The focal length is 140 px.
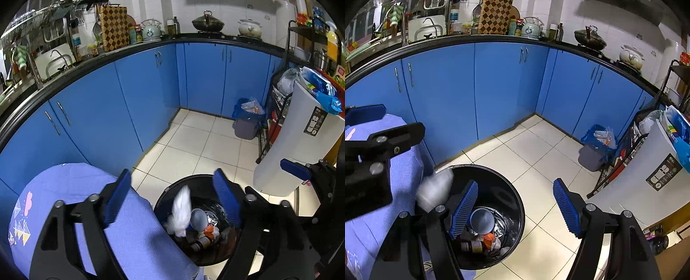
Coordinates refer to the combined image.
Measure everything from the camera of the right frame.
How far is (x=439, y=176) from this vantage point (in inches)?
10.05

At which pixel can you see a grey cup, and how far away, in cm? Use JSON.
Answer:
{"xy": [482, 220], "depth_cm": 35.3}

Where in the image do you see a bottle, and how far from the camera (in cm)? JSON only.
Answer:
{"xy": [472, 246], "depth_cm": 28.1}

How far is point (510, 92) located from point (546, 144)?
0.52 m

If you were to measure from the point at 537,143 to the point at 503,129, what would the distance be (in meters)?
0.30

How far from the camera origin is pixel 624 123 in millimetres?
803

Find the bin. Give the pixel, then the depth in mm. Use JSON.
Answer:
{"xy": [515, 201], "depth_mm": 253}

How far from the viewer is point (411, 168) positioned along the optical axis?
18.2cm

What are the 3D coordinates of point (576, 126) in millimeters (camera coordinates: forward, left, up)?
(1148, -526, 126)

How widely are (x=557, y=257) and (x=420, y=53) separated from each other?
1.17 metres

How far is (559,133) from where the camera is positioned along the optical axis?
1282mm

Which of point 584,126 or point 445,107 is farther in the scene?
point 584,126

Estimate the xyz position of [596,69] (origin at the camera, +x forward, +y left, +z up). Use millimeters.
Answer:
(784, -577, 523)

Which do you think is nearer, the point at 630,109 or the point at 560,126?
the point at 630,109

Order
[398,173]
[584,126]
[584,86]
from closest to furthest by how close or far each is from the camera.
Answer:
[398,173], [584,86], [584,126]

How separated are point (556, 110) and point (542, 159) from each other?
509 millimetres

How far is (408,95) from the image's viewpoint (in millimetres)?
446

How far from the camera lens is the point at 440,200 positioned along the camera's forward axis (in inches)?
10.72

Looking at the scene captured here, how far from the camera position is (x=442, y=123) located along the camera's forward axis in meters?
0.68

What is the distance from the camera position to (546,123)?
137.5 centimetres
